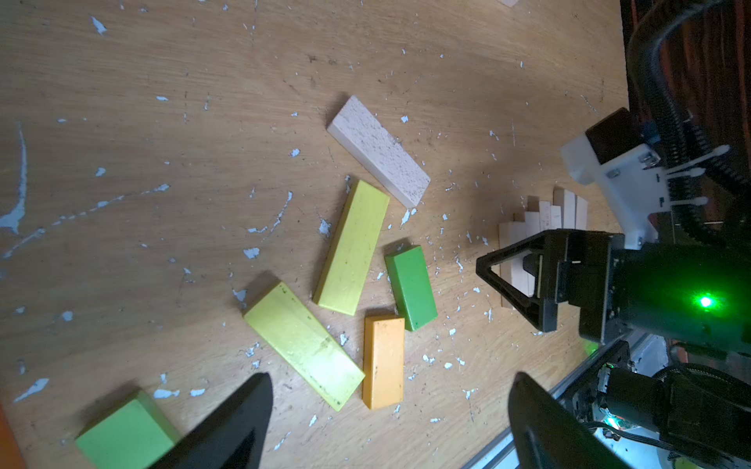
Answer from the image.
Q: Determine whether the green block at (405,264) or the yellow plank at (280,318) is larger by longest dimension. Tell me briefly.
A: Larger one: the yellow plank.
